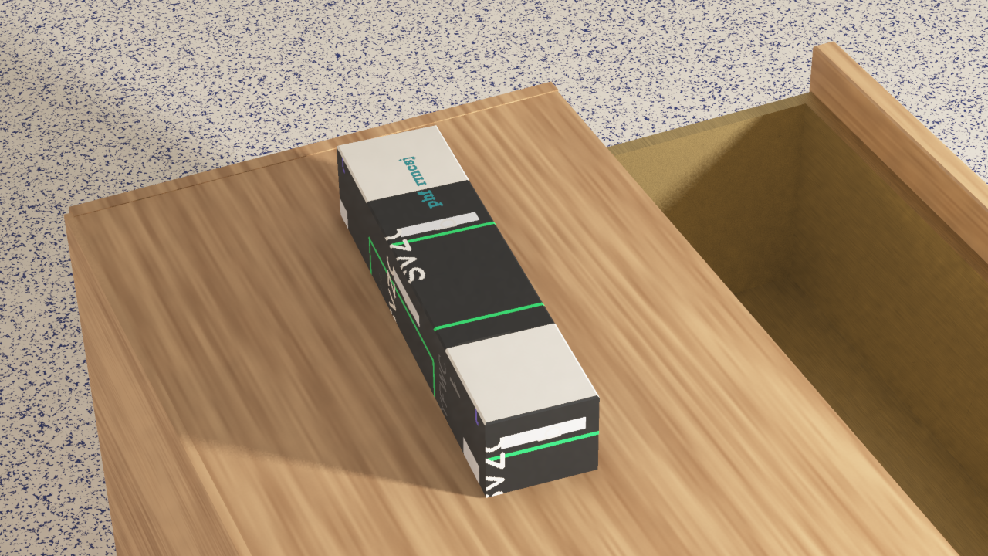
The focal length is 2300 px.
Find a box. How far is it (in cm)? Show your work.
Pixel: (468, 313)
Edge pixels: (405, 339), (526, 277)
Span in the image = sqrt((526 - 405)^2 + (339 - 277)^2) = 136 px
Physical span: about 5.7 cm
Depth = focal length * physical span / span in the image = 2300 * 5.7 / 136 = 96.4 cm
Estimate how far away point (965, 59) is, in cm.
165.7
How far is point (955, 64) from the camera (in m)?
1.652
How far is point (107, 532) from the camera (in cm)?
128.4
